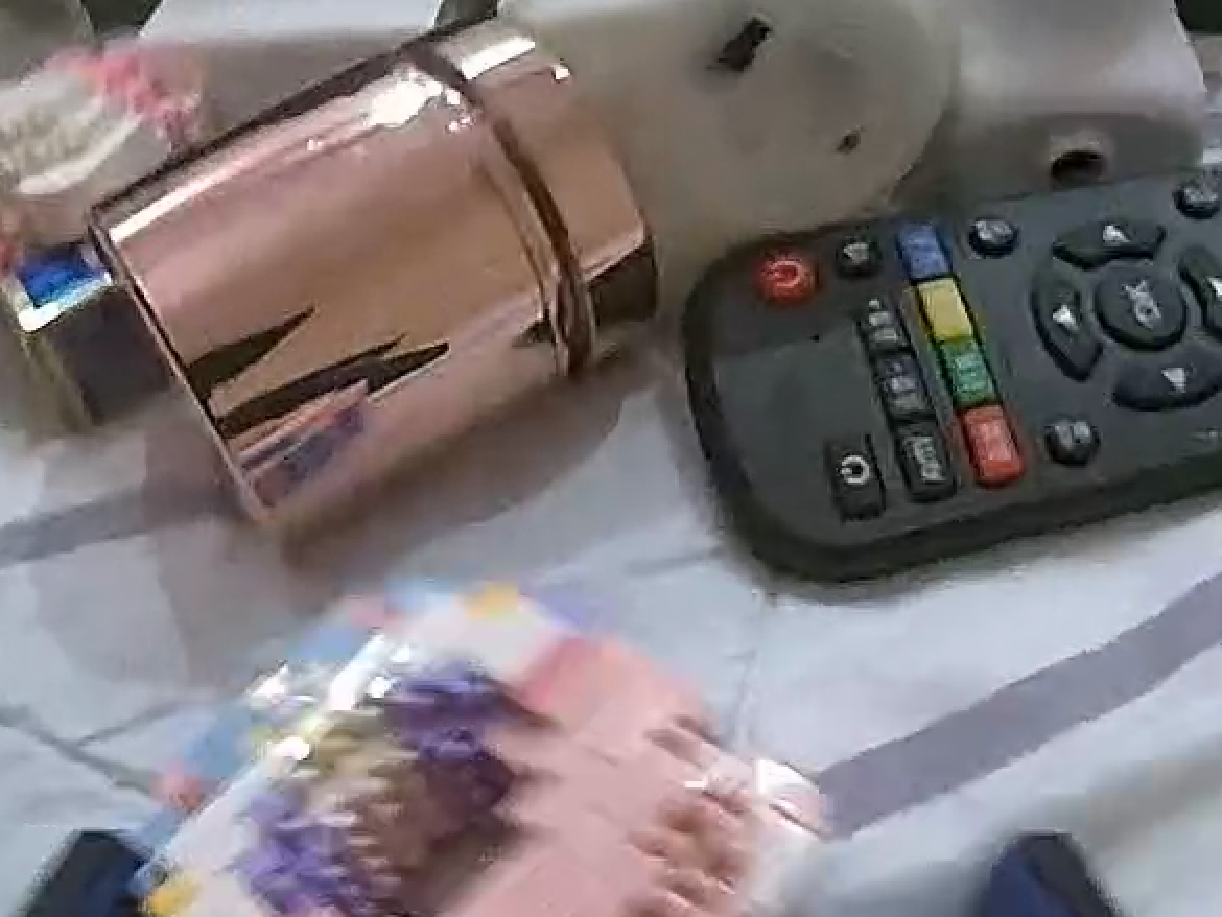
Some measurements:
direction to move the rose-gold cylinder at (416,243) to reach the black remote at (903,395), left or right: right
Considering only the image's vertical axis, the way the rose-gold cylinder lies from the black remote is up.
